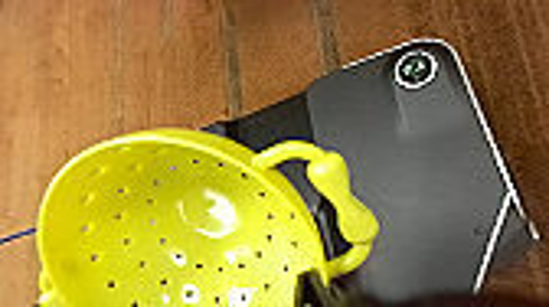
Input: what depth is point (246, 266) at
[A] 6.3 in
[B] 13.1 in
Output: A
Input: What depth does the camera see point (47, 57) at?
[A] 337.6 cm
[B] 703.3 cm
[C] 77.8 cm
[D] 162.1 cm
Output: D
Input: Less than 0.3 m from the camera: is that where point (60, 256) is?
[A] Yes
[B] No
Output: A
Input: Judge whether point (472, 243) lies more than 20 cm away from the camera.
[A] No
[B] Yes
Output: B
